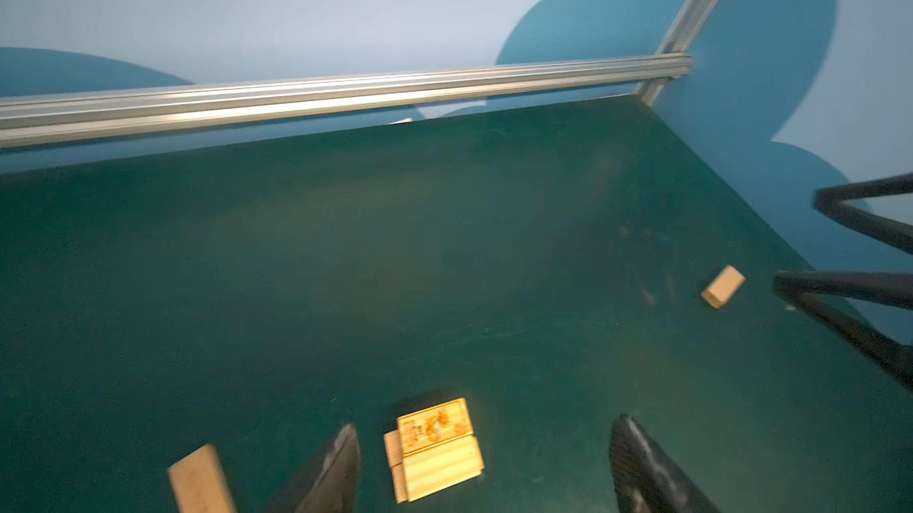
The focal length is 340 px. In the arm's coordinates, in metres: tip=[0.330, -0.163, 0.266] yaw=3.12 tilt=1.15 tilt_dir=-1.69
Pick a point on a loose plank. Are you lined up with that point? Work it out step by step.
Loose plank: at (201, 481)
Spot straight below the gripper: (416, 502)
Error right in the image ≈ -0.161 m
Error up in the image ≈ 0.013 m
Image right, in the arm's axes = (cos(yaw), sin(yaw)) = (cos(3.12), sin(3.12)) = (-1.000, 0.022)
Image up, in the arm's axes = (-sin(yaw), cos(yaw)) = (-0.022, -1.000)
Move = error right × image right + error up × image up = -0.161 × (-1.000, 0.022) + 0.013 × (-0.022, -1.000) = (0.161, -0.017) m
Goal = tip + move = (0.330, -0.163) + (0.161, -0.017) = (0.491, -0.180) m
Distance to move = √(0.161² + (-0.017)²) = 0.162 m
Lined up (within 0.02 m)? 0.162 ≥ 0.02, so no
